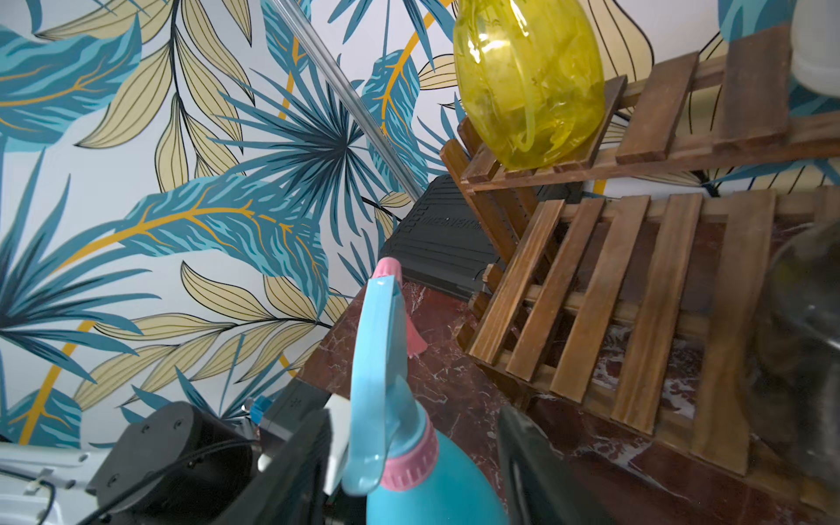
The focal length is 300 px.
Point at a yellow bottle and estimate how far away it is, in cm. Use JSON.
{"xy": [529, 70], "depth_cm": 17.9}
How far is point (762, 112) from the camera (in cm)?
14.7
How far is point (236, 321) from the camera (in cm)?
69.3
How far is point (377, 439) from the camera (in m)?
0.10
